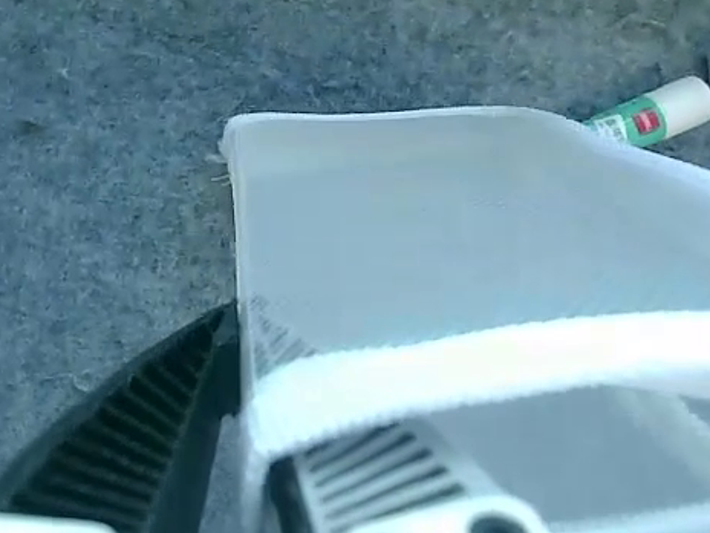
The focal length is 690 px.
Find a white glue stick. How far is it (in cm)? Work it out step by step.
Location: (681, 106)
Opposite edges: (644, 96), (662, 139)
Span in the image = sqrt((662 - 644)^2 + (139 - 96)^2) = 47 px
Real span: about 1.9 cm
Distance from the camera = focal length * real span / span in the image = 690 * 1.9 / 47 = 27.9 cm
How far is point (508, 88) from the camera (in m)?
0.288
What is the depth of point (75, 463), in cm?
9.2
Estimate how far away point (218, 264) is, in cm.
28.6
